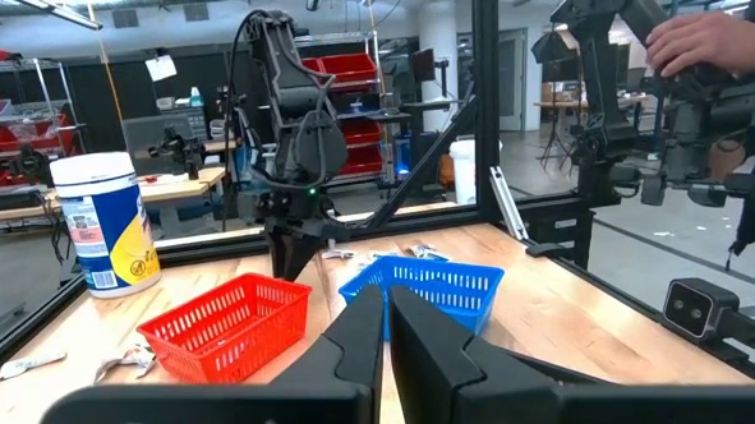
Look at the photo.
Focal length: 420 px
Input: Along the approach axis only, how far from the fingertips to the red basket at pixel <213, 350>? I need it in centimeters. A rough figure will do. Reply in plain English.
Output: The approach-axis offset between the TCP and the red basket at pixel <213, 350> is 21 centimeters.
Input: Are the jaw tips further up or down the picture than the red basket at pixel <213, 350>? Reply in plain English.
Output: In the picture, the jaw tips appear further up.
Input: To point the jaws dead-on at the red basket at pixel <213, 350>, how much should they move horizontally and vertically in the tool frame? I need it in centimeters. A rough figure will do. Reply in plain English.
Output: The sideways and vertical offset from the gripper's axis to the red basket at pixel <213, 350> is 13 centimeters left and 17 centimeters down.
